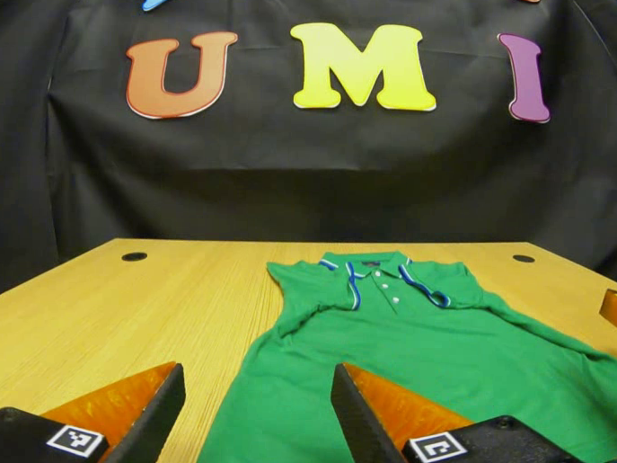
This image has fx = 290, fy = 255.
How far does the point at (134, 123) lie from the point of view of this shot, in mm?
The point at (134, 123) sits about 563 mm away.
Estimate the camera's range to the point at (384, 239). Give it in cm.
70.0 cm or so.
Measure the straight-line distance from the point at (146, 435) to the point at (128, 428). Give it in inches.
~0.3 in
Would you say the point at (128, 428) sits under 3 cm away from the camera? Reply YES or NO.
NO
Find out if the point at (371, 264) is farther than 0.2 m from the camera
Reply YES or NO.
YES
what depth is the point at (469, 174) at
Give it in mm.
679 mm from the camera.
